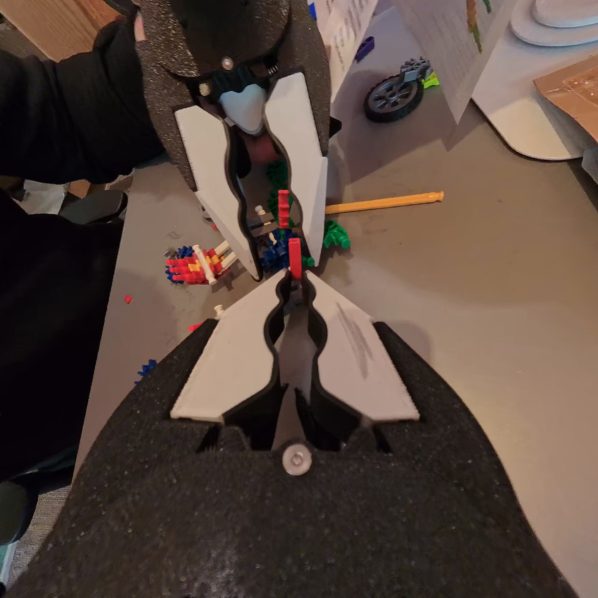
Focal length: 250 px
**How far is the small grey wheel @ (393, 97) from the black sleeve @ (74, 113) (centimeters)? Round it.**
34 centimeters.

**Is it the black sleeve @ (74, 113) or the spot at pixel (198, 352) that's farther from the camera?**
The black sleeve @ (74, 113).

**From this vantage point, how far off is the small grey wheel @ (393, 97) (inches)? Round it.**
8 inches.

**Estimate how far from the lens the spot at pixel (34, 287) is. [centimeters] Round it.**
27 centimeters.

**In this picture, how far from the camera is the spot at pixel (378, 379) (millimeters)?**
73 millimeters.

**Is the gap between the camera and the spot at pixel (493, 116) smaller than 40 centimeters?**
Yes.

